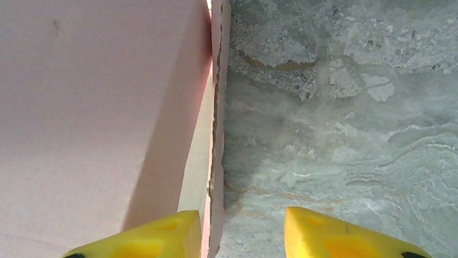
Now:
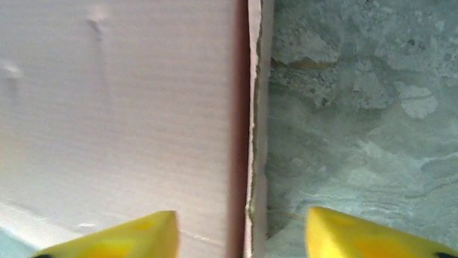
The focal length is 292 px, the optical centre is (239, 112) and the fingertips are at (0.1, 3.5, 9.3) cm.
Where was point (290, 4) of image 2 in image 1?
[274, 18]
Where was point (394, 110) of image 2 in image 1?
[363, 96]
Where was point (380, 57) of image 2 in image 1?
[348, 55]
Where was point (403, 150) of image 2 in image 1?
[373, 128]
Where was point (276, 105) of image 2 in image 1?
[268, 101]
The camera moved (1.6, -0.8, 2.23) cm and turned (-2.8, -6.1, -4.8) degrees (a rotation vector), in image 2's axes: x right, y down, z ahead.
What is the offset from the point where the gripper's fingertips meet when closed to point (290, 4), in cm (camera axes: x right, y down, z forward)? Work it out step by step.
Same point in image 1: (274, 18)
Lens distortion: small
Corrected for the turn = (274, 18) rotated by (2.8, 6.1, 4.8) degrees = (316, 5)
Disparity in x = 316 − 290 = 26 px
Pixels from centre = 316 − 239 = 77 px
Depth = (focal length × move right − pixels from centre × move ahead) ÷ disparity = (292 × 1.6 − 77 × 2.23) ÷ 26 = (467.2 − 171.71) ÷ 26 = 295.49 ÷ 26 = 11.4 cm
Right of the camera = (x − centre x) × depth ÷ focal length = (290 − 239) × 11.4 ÷ 292 = 2.0 cm
Down from the camera = (y − centre y) × depth ÷ focal length = (4 − 112) × 11.4 ÷ 292 = -4.2 cm
From the fingertips = (right, down, depth) − fingertips = (2.0, -4.2, 11.4) − (0.1, 3.5, 9.3) = (1.9, -7.7, 2.1) cm
Would closing now pinch that exact spot? no
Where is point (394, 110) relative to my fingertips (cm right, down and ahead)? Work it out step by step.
Same point in image 1: (363, 96)
Lens distortion: small
Corrected for the turn = (363, 96) rotated by (2.8, 6.1, 4.8) degrees = (404, 93)
Disparity in y = 93 − 110 = -17 px
Pixels from centre = 93 − 112 = -19 px
Depth = (focal length × move down − pixels from centre × move ahead) ÷ disparity = (292 × (-0.8) − (-19) × 2.23) ÷ (-17) = (-233.6 − (-42.37)) ÷ (-17) = -191.23 ÷ (-17) = 11.2 cm
Right of the camera = (x − centre x) × depth ÷ focal length = (394 − 239) × 11.2 ÷ 292 = 5.9 cm
Down from the camera = (y − centre y) × depth ÷ focal length = (110 − 112) × 11.2 ÷ 292 = -0.1 cm
From the fingertips = (right, down, depth) − fingertips = (5.9, -0.1, 11.2) − (0.1, 3.5, 9.3) = (5.8, -3.6, 1.9) cm
Would closing now pinch that exact spot? no
